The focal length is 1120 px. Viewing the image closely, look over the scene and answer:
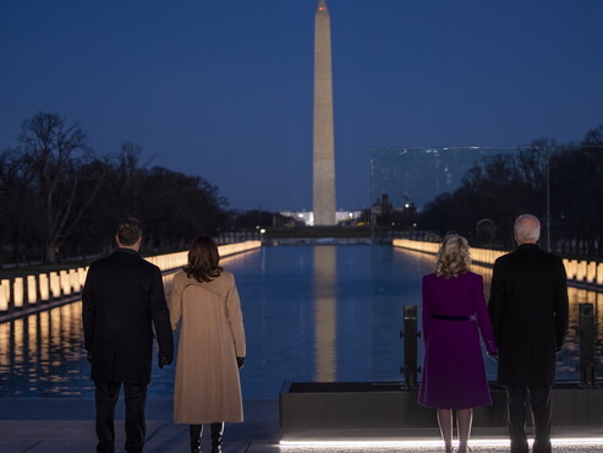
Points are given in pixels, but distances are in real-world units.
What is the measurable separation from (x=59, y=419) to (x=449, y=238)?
4.59 m

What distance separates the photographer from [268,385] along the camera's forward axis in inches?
558

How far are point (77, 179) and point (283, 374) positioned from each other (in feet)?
146

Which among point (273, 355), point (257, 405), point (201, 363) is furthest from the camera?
point (273, 355)

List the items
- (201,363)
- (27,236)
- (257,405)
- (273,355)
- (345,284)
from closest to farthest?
1. (201,363)
2. (257,405)
3. (273,355)
4. (345,284)
5. (27,236)

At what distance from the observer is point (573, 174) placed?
39.0 feet

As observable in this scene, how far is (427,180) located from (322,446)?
3.85 m

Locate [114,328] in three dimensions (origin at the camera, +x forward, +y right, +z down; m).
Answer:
(7.65, -1.27, 0.70)

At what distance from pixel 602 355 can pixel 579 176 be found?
5.61 meters

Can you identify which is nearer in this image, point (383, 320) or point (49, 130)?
point (383, 320)

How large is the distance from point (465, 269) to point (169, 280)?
32441 millimetres

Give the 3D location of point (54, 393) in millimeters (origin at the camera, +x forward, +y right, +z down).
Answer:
(13338, -2935, 1983)

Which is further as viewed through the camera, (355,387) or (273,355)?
(273,355)

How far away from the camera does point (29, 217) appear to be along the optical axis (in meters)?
53.2

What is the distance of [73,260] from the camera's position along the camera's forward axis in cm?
6547

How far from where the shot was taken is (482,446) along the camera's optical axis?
8722 millimetres

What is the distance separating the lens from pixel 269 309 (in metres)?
26.1

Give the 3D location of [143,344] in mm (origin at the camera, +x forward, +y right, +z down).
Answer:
(7674, -1078, 807)

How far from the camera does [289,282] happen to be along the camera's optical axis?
122 feet

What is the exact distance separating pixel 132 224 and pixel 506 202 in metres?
4.96

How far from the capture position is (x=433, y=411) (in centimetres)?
894

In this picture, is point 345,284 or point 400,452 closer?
point 400,452

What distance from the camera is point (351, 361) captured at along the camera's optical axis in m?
16.2
